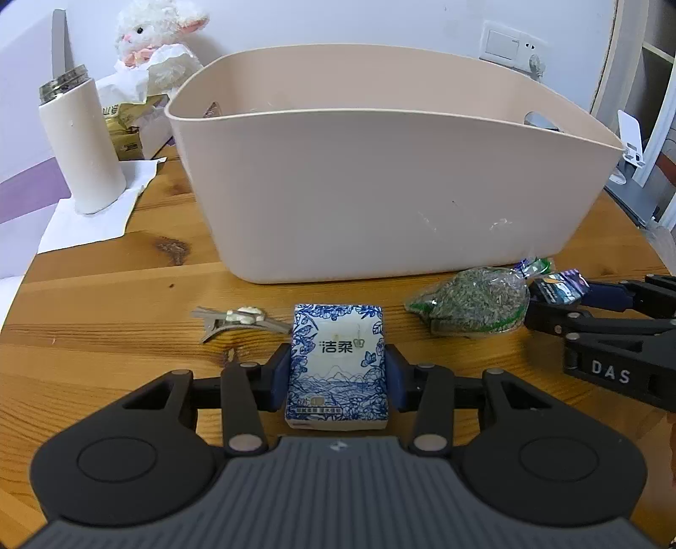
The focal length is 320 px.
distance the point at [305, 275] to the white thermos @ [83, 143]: 25.4 centimeters
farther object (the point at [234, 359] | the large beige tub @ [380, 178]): the point at [234, 359]
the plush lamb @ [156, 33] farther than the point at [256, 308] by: 10.1 centimeters
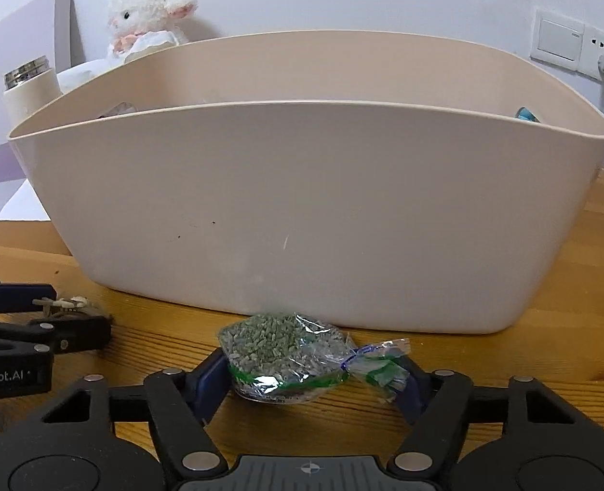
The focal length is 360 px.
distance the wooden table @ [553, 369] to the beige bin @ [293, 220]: 15.5 centimeters
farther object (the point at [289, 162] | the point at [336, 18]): the point at [336, 18]
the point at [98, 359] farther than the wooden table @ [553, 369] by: 2.7 centimeters
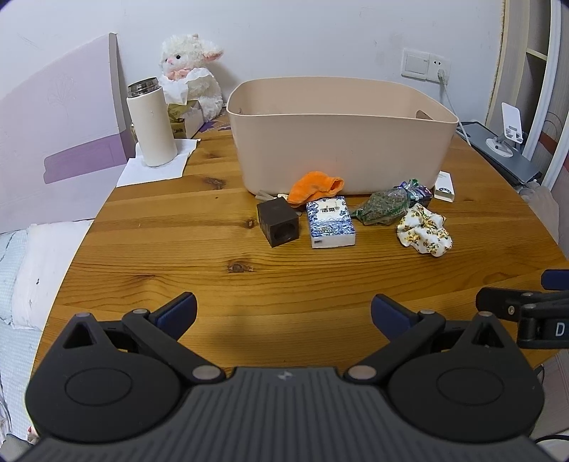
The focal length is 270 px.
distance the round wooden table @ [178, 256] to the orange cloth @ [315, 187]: 17.2 centimeters
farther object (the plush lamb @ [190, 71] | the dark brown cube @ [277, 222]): the plush lamb
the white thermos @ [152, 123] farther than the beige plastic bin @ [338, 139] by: 9.8 centimeters
